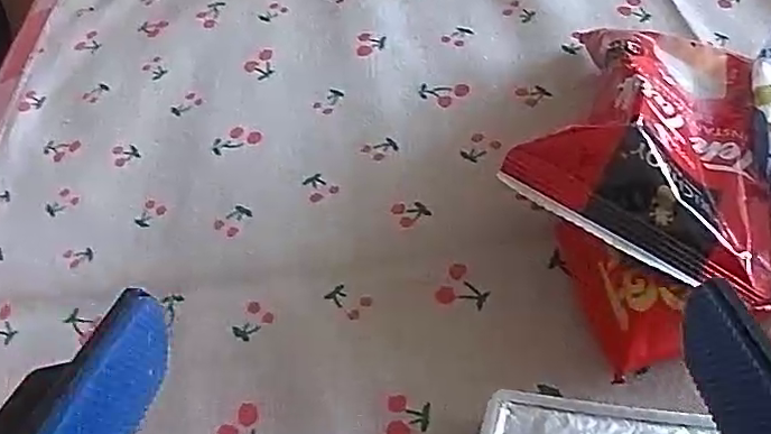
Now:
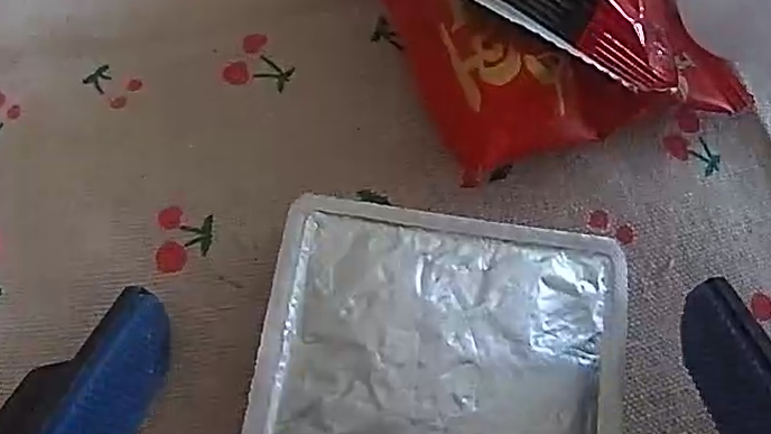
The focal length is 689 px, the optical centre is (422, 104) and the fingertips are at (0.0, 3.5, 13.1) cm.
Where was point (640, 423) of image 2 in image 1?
out of view
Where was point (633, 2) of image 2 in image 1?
[743, 239]
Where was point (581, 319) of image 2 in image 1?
out of view
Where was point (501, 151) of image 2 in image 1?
[641, 358]
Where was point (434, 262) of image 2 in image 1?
out of view
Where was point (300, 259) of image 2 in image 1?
out of view
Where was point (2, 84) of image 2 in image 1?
[256, 295]
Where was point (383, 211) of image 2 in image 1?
[556, 401]
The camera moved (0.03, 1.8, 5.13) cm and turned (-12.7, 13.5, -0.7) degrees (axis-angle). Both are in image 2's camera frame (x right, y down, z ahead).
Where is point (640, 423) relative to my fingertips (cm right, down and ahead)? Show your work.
Same point in image 1: out of view, so can't triangulate
Depth by eye ≈ 11.3 cm
Right of the camera ≈ 4.0 cm
Down from the camera ≈ 5.9 cm
Offset = (right, down, depth) - fingertips = (4.0, 5.9, 11.3) - (0.0, 3.5, 13.1) = (4.0, 2.4, -1.8) cm
Between the fingers? no
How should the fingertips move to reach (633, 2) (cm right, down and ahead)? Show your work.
Same point in image 1: (743, 239)
Lens distortion: too large to triangulate
Depth by eye ≈ 13.5 cm
Right of the camera ≈ 4.3 cm
Down from the camera ≈ -2.1 cm
Offset = (right, down, depth) - fingertips = (4.3, -2.1, 13.5) - (0.0, 3.5, 13.1) = (4.3, -5.6, 0.4) cm
Between the fingers? no
